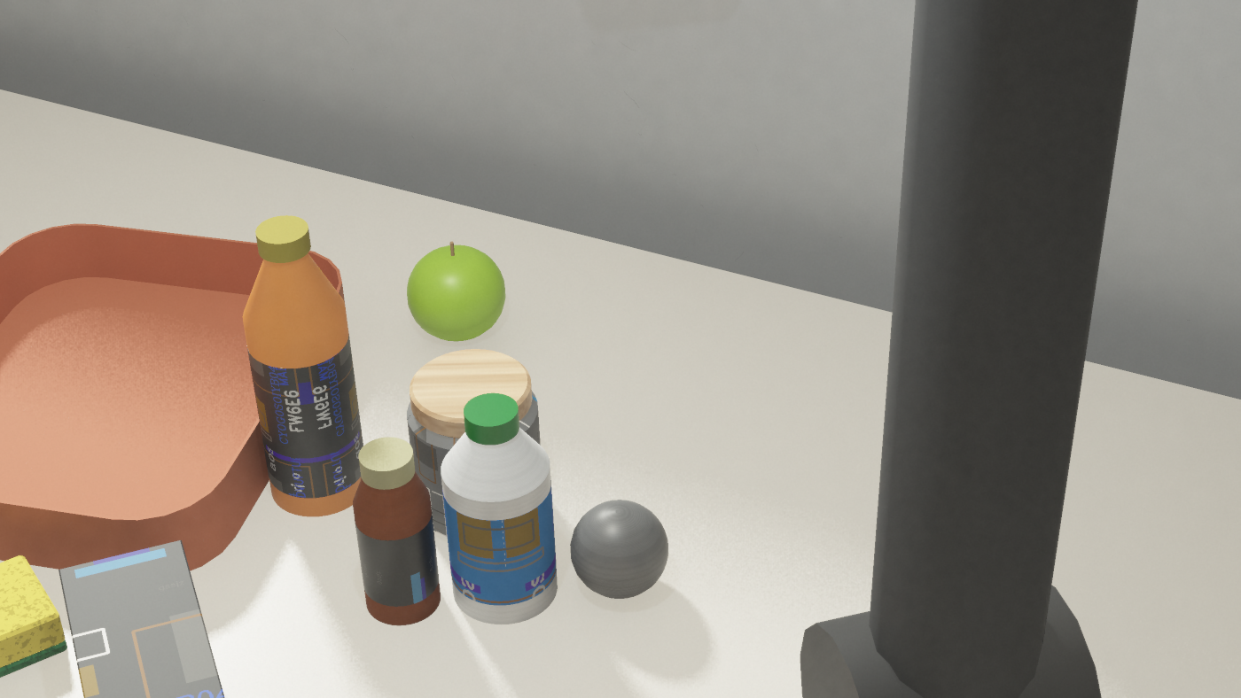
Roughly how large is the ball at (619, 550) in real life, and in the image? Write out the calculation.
True size ≈ 5.6 cm
Opposite edges: (619, 500), (619, 598)
Apparent size = 598 − 500 = 98 px
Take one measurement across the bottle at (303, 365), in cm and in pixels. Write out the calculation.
True size ≈ 5.8 cm
Opposite edges: (252, 373), (351, 358)
Apparent size = √((351 − 252)² + (373 − 358)²) = 100 px
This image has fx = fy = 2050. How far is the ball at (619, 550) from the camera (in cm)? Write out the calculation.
Distance = focal length × true size ÷ apparent size = 2050 × 5.6 ÷ 98 = 117.1 cm
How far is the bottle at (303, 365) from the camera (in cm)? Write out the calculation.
Distance = focal length × true size ÷ apparent size = 2050 × 5.8 ÷ 100 = 118.9 cm
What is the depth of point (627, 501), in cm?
117.9
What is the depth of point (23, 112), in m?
1.678
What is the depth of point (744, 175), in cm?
149.5
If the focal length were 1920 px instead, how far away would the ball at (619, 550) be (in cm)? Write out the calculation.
Distance = focal length × true size ÷ apparent size = 1920 × 5.6 ÷ 98 = 109.7 cm
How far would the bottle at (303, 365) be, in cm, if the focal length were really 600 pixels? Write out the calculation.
Distance = focal length × true size ÷ apparent size = 600 × 5.8 ÷ 100 = 34.8 cm
